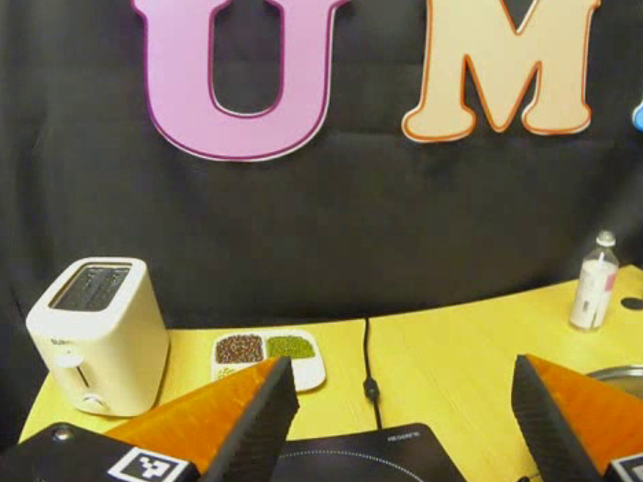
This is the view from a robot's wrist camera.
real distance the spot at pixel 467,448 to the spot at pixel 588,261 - 0.37 metres.
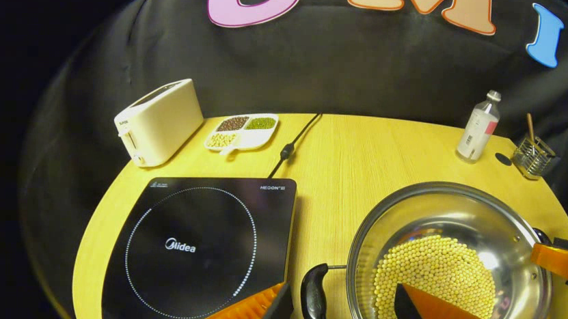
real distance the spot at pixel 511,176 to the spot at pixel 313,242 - 0.48 metres.
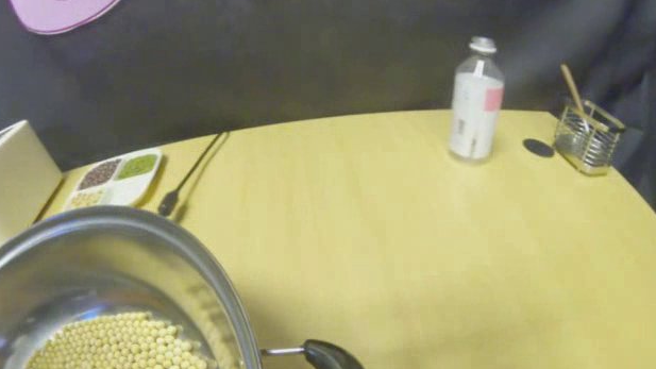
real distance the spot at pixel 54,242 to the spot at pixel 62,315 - 0.08 metres.
